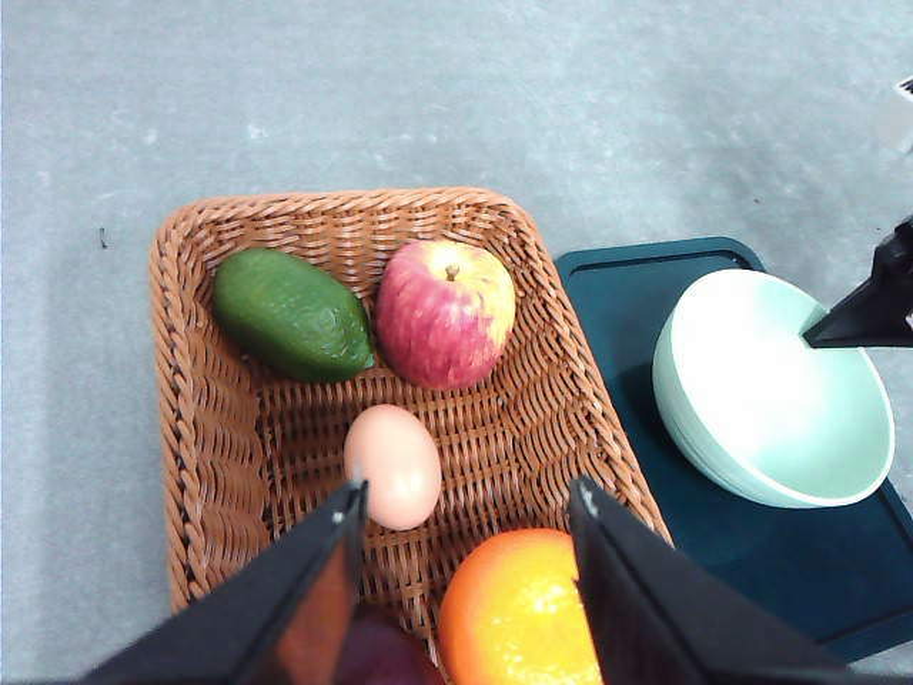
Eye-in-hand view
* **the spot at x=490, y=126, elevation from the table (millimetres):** 0
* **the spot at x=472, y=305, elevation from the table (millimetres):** 81
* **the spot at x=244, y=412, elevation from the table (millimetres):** 22
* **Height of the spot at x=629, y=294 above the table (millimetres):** 0
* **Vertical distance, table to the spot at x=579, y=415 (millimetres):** 54
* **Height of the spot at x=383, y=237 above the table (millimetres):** 44
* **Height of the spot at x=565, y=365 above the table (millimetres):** 55
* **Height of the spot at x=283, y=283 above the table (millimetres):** 67
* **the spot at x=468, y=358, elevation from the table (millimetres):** 59
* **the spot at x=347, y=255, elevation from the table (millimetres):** 34
